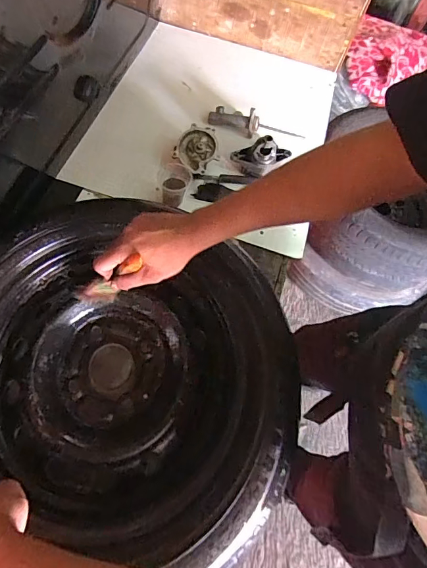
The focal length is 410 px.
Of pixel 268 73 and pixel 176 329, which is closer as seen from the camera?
pixel 176 329

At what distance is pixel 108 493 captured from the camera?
0.59 meters

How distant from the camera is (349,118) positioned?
4.097 feet

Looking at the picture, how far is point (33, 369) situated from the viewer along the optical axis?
0.62 meters

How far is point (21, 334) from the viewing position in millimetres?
628

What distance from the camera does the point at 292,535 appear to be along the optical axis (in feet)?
4.33

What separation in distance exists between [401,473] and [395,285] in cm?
104.6

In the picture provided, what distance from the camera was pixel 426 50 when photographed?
5.611ft

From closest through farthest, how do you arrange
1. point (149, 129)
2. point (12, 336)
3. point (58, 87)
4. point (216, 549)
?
point (216, 549)
point (12, 336)
point (58, 87)
point (149, 129)

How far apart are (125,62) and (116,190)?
0.42m

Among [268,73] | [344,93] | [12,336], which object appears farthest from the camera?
[344,93]

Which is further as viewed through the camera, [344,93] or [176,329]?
[344,93]

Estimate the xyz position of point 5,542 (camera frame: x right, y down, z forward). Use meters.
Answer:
(-0.168, 0.196, 0.380)

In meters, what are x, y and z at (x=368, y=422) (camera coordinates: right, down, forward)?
(0.170, 0.142, 0.515)

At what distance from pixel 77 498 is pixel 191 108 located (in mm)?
825

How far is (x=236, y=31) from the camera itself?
1.04 m

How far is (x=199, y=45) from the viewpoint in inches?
41.44

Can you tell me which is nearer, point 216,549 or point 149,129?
point 216,549

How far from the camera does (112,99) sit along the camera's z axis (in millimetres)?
936

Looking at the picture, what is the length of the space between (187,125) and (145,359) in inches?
23.07

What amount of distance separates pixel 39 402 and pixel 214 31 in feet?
3.39

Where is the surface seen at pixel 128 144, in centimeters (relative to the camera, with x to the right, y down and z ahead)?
(-20.7, -34.0, 92.4)

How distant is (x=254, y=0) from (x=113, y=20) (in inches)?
16.64
